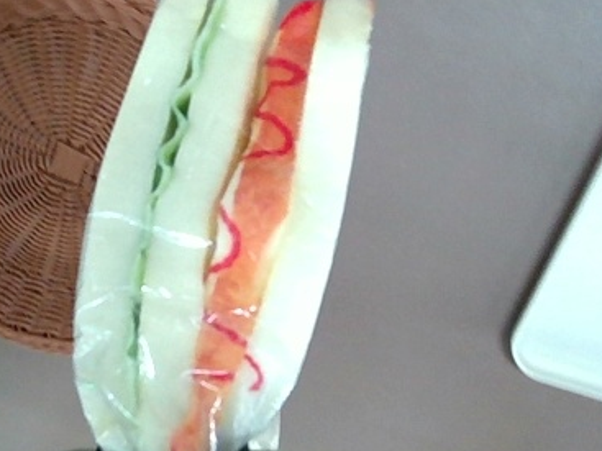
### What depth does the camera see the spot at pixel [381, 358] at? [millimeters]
Looks like 550 mm.

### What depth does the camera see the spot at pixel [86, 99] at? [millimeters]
Looks like 457 mm.

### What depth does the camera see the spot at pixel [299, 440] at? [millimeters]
Looks like 581 mm.

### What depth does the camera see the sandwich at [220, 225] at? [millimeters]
Looks like 125 mm.

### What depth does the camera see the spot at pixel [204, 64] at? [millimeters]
Looks like 137 mm.

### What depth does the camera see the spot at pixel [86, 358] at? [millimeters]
Looks like 122 mm.

